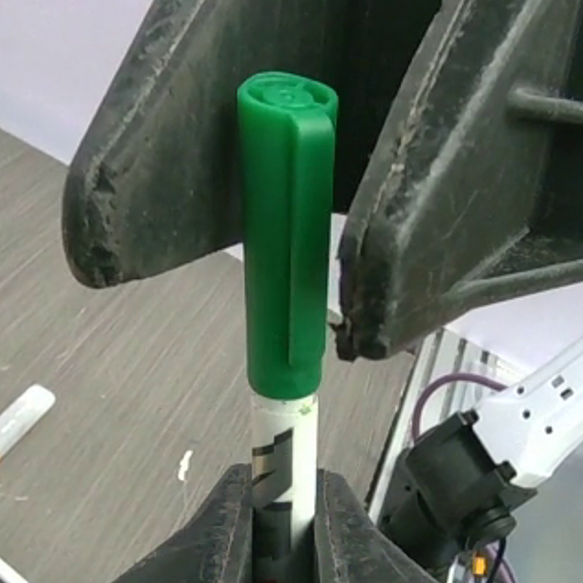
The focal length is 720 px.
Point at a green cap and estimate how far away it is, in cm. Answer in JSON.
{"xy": [285, 111], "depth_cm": 8.3}
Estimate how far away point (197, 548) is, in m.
0.10
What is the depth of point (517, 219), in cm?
11.0
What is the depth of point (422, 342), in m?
0.82
